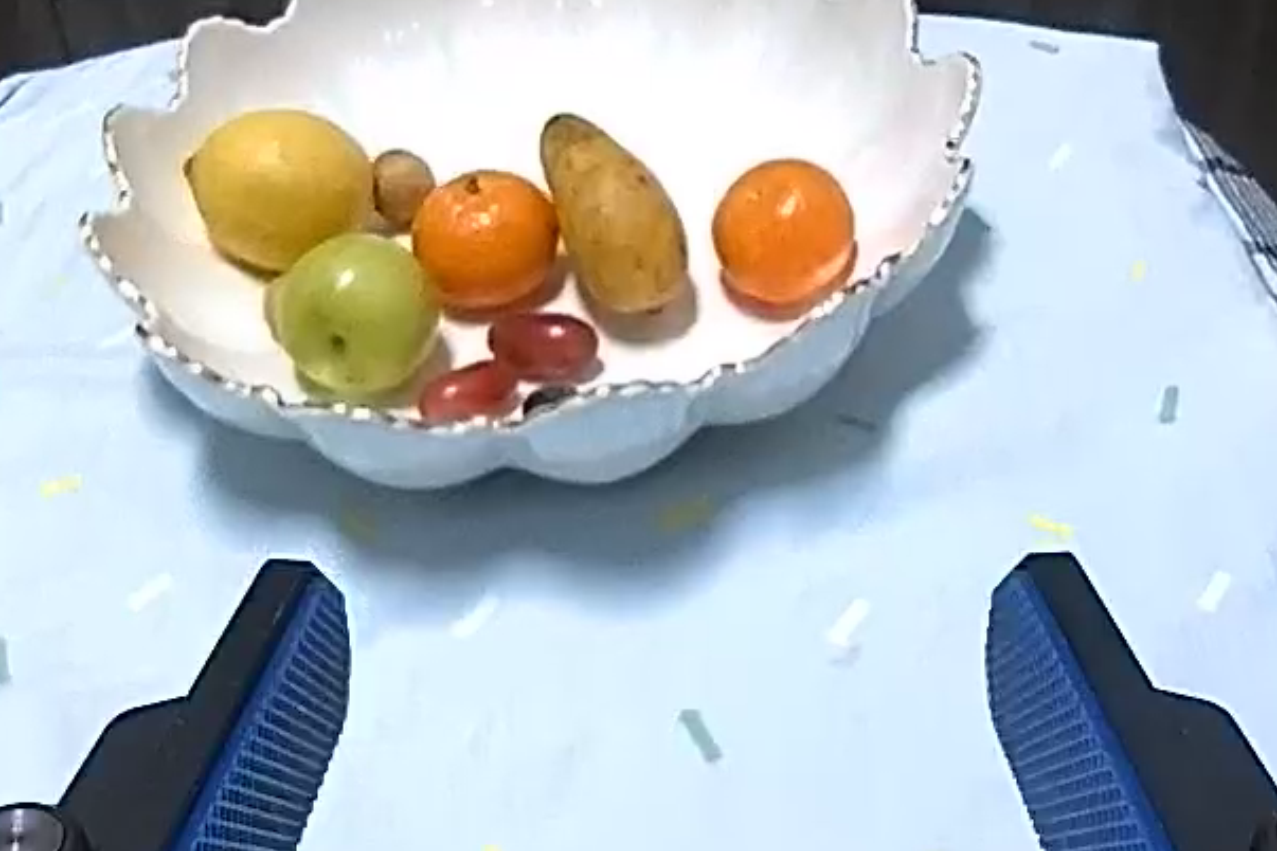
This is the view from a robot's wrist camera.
If the arm swaps the places of the brownish oblong fruit at pixel column 617, row 214 and the lemon, which way does the brownish oblong fruit at pixel column 617, row 214 travel in the image, right or left?
=> Left
Suppose I rotate this shot 90° counterclockwise to make it portrait. Will the green apple sit higher or lower in the frame than the brownish oblong fruit at pixel column 617, row 214?
=> Lower
